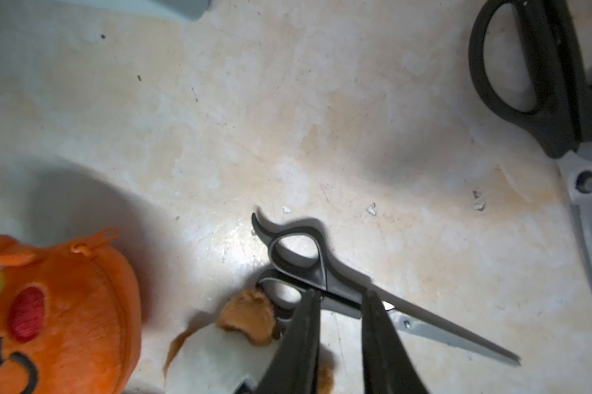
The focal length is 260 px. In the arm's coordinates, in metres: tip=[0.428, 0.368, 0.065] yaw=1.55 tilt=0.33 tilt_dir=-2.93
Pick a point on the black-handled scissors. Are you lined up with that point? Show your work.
Black-handled scissors: at (565, 119)
Where the gripper would land: (336, 246)
Offset right in the image ≈ 0.104 m
Offset up in the image ≈ 0.065 m
Image right, in the arm's axes = (cos(yaw), sin(yaw)) = (cos(1.55), sin(1.55)) = (0.021, 1.000)
Image up, in the arm's axes = (-sin(yaw), cos(yaw)) = (-1.000, 0.021)
Move = offset right × image right + offset up × image up = 0.104 × (0.021, 1.000) + 0.065 × (-1.000, 0.021) = (-0.063, 0.105) m
Target = tip + move = (0.428, 0.368) + (-0.063, 0.105) = (0.365, 0.473) m
Distance to move = √((-0.063)² + 0.105²) = 0.122 m
Lined up (within 0.02 m)? 0.122 ≥ 0.02, so no
